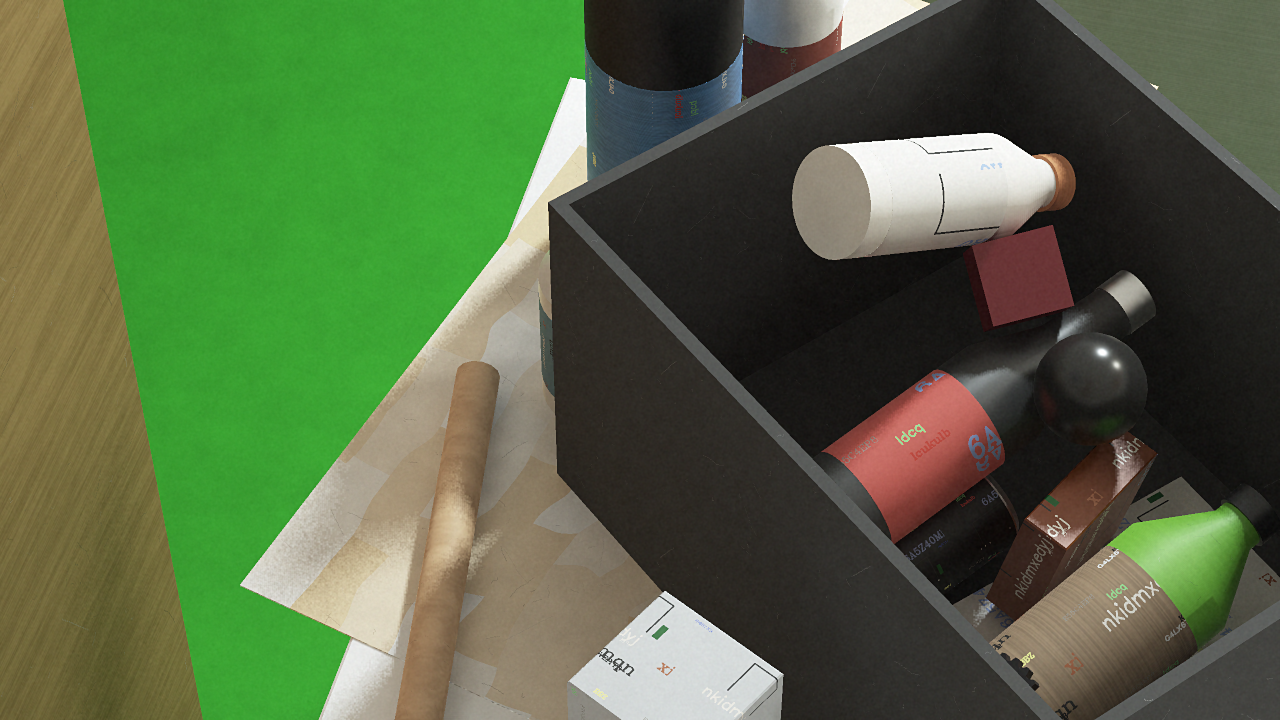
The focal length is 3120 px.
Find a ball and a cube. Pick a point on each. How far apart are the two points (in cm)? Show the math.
Ball: at (1090, 388), depth ~ 155.0 cm
Cube: at (1018, 278), depth ~ 158.9 cm
Difference in the image plane ~ 6.4 cm
Depth difference = 158.9 - 155.0 = 3.9 cm
Straight-line distance = sqrt(difference in the image plane**2 + depth difference**2) = sqrt(6.4**2 + 3.9**2) = 7.5 cm
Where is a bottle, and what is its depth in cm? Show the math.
Pixel: (966, 415)
Opposite edges: (962, 350), (1030, 442)
Size in pixels = sqrt((1030 - 962)**2 + (442 - 350)**2) = 114 px
Physical size ~ 5.9 cm
Distance = focal length * physical size / size in pixels = 3120 * 5.9 / 114 = 161.5 cm
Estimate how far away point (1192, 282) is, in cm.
164.8
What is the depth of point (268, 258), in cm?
300.4
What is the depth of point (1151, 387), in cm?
173.2
